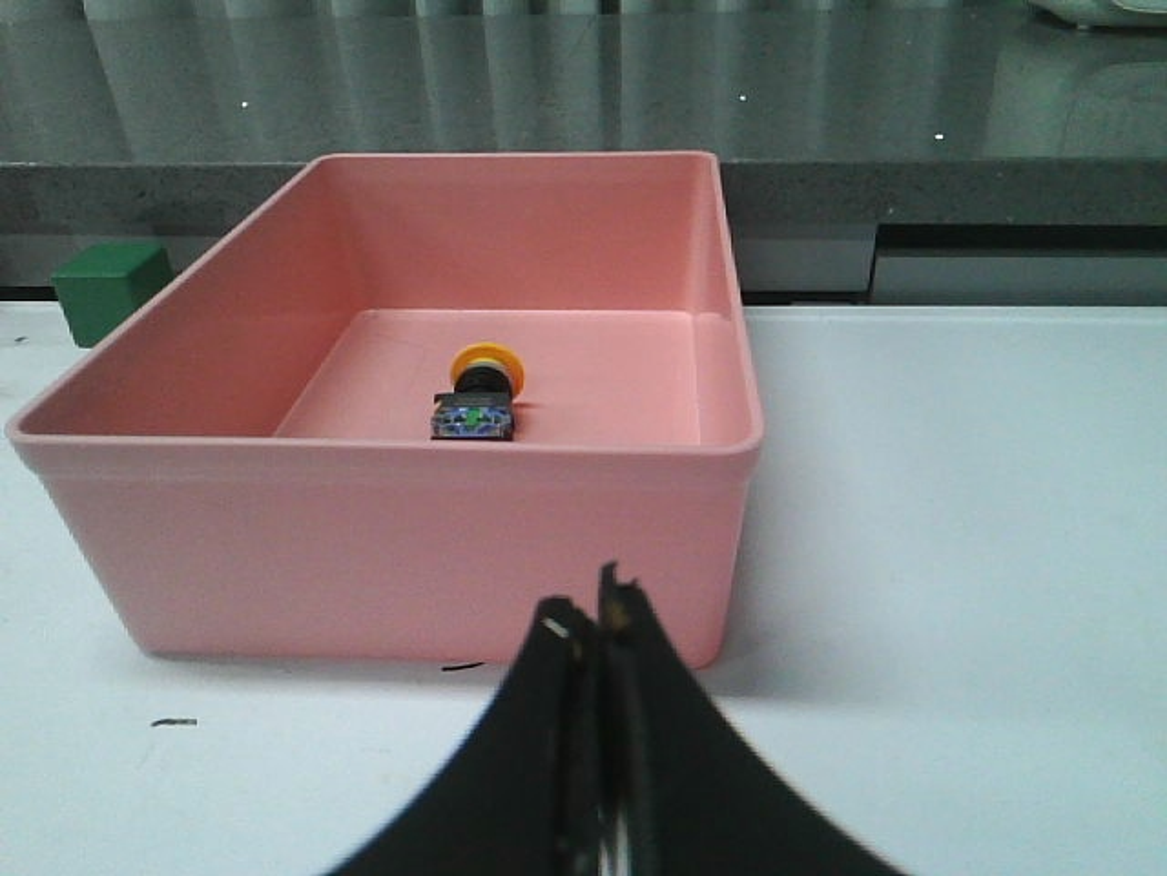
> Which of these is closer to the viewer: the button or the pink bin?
the pink bin
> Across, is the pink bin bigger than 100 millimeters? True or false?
true
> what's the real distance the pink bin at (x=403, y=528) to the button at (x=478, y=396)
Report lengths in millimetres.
147 millimeters
